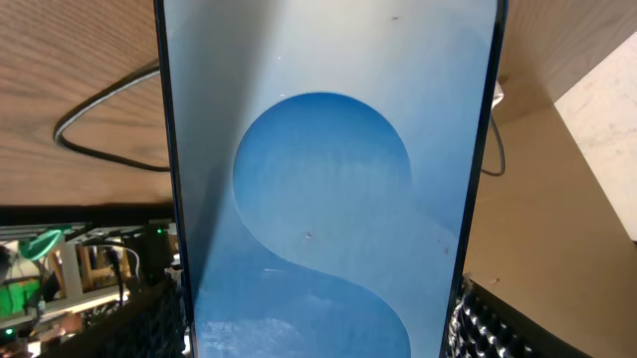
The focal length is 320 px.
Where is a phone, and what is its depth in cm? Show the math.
Position in the image: (328, 92)
Opposite edges: (172, 179), (478, 179)
Size in the image = 478 - 172 = 306 px
Physical size ≈ 7.4 cm
Distance = focal length * physical size / size in the image = 320 * 7.4 / 306 = 7.7 cm
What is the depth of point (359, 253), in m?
0.084
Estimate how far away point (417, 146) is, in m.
0.075
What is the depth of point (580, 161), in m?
0.758
